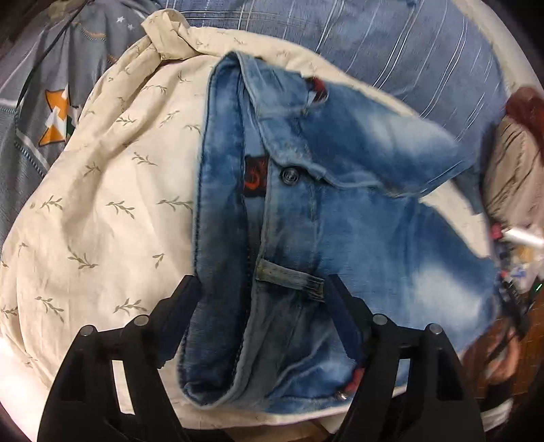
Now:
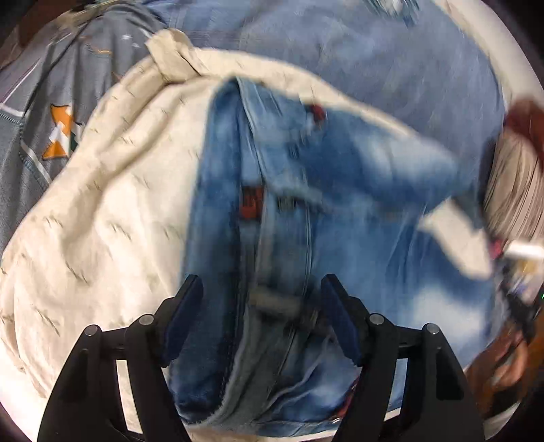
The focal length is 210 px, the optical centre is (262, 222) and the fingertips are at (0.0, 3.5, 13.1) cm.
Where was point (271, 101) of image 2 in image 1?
[272, 76]
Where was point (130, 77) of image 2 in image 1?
[126, 58]
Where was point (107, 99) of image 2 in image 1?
[104, 80]
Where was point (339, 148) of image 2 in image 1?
[341, 123]
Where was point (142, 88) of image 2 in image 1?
[140, 68]
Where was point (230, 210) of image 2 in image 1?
[235, 183]
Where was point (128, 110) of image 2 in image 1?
[125, 90]
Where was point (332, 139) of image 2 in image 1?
[333, 114]
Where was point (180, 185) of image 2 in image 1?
[182, 160]
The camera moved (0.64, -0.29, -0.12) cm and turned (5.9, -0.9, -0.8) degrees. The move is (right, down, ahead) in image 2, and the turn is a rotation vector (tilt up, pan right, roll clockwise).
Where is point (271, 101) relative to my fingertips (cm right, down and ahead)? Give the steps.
Match in image 1: (272, 76)
Lens distortion: too large to triangulate
Estimated depth ≈ 20.0 cm
Right of the camera ≈ 0.9 cm
Down from the camera ≈ -13.2 cm
From the fingertips = (right, down, depth) - fingertips = (0.9, -13.2, 20.0) - (0.0, 3.5, 13.1) = (0.9, -16.7, 6.9) cm
Between the fingers? no
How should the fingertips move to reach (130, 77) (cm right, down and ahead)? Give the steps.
Match in image 1: (126, 58)
Lens distortion: too large to triangulate
Estimated depth ≈ 16.6 cm
Right of the camera ≈ -15.9 cm
Down from the camera ≈ -17.3 cm
From the fingertips = (right, down, depth) - fingertips = (-15.9, -17.3, 16.6) - (0.0, 3.5, 13.1) = (-15.9, -20.8, 3.5) cm
Between the fingers? no
